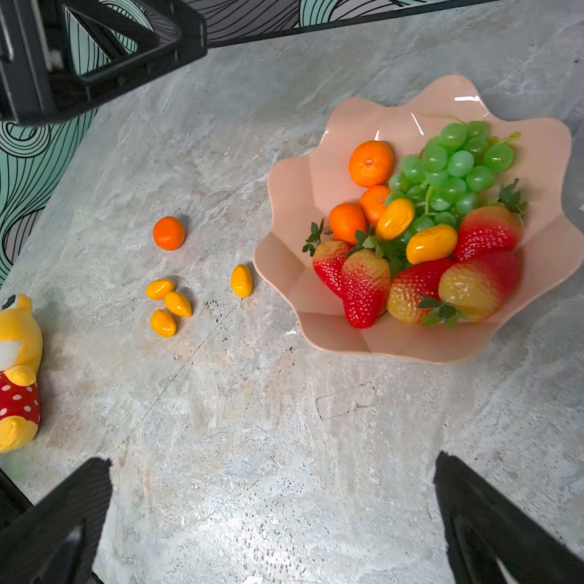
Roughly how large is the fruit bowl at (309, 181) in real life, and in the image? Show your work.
Real size ~ 24.0 cm
Edges: (334, 111), (508, 319)
Apparent size = sqrt((508 - 334)**2 + (319 - 111)**2) = 271 px
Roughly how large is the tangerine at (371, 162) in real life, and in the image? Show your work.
Real size ~ 4.0 cm
Edges: (366, 142), (377, 184)
Apparent size = sqrt((377 - 366)**2 + (184 - 142)**2) = 43 px
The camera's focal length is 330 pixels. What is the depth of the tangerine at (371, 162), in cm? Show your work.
Depth = focal length * real size / apparent size = 330 * 4.0 / 43 = 30.7 cm
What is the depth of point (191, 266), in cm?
43.2
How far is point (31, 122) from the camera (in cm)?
12.3
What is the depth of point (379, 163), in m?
0.32
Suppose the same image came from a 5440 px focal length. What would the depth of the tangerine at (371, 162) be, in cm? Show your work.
Depth = focal length * real size / apparent size = 5440 * 4.0 / 43 = 506.0 cm
